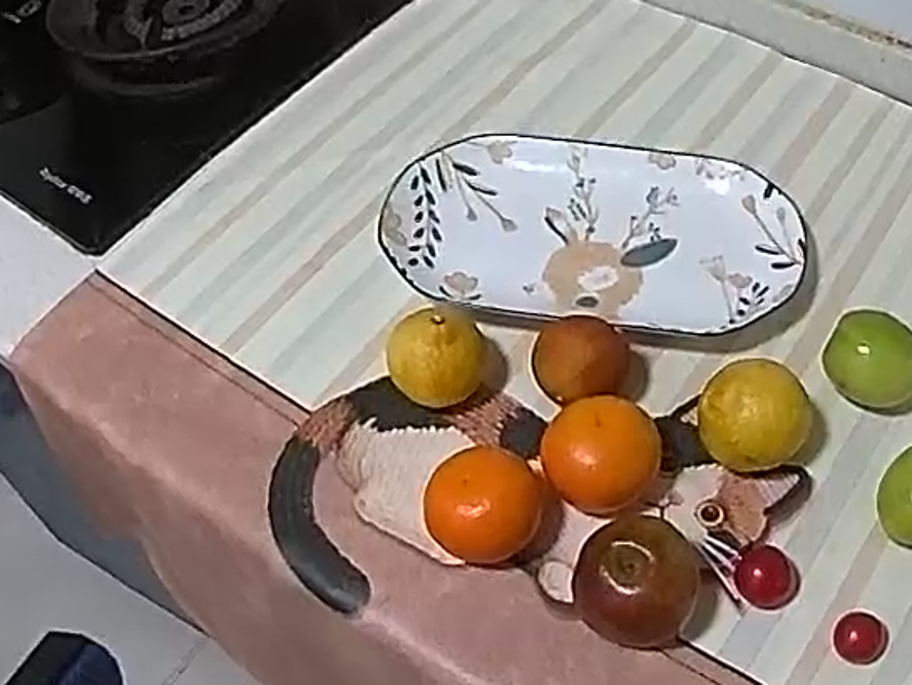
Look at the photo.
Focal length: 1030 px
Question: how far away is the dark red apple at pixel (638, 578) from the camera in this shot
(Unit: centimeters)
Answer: 48.4 centimeters

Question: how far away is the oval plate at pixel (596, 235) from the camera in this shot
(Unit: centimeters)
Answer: 68.3 centimeters

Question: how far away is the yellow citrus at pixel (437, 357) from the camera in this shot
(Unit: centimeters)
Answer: 57.8 centimeters

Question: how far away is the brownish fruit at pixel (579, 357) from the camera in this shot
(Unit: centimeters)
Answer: 57.4 centimeters

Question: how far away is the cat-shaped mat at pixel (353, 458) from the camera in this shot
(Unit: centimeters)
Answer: 59.2 centimeters

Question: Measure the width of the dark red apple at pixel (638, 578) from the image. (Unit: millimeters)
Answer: 62 millimeters

